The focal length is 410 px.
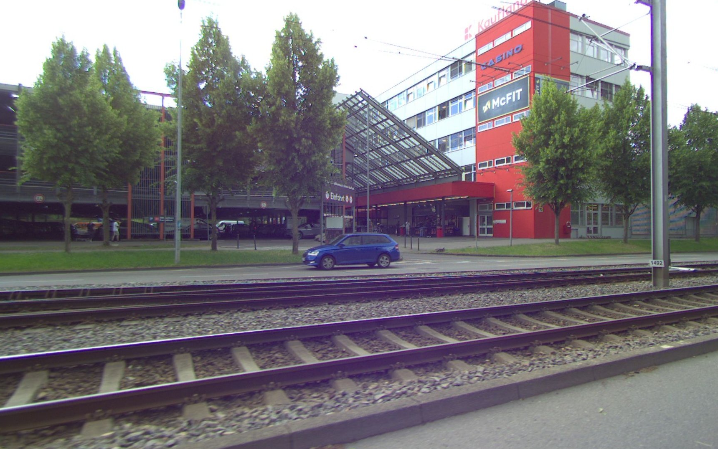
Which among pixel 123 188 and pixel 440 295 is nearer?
pixel 440 295

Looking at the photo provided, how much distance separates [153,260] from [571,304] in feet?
54.4

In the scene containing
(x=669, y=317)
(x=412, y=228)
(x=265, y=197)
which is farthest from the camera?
(x=412, y=228)

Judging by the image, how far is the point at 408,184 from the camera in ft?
159

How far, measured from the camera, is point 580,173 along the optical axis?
28515 mm

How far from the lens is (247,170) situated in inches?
945

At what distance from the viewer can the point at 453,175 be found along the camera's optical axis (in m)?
41.5

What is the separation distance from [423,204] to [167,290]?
1628 inches

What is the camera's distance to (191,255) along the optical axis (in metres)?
19.6

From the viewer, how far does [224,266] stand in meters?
17.1

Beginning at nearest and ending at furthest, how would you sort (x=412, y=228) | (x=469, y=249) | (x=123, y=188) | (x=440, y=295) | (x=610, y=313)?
(x=610, y=313) < (x=440, y=295) < (x=469, y=249) < (x=123, y=188) < (x=412, y=228)

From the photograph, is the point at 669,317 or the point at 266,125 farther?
the point at 266,125

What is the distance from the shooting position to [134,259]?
58.5ft

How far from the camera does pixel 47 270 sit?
1581 centimetres

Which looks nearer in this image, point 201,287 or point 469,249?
point 201,287

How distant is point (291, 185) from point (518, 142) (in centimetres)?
1965

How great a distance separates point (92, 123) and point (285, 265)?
40.0ft

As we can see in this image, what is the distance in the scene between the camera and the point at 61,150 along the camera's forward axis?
62.1ft

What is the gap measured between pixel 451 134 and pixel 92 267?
42481 millimetres

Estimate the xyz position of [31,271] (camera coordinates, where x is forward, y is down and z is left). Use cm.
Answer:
(1556, 172, 1245)

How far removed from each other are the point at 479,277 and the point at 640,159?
29.8 metres

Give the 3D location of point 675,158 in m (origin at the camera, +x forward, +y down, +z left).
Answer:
(39.94, -6.19, -30.63)

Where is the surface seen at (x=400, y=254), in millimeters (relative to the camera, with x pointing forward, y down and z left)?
(17701, 1259, -1792)
